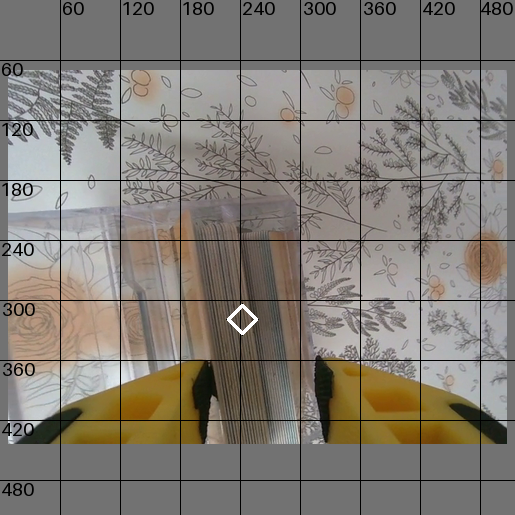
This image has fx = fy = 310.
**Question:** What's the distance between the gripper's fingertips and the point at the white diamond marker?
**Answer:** Distance from the claw tips to the point at the white diamond marker is estimated at 19 millimeters.

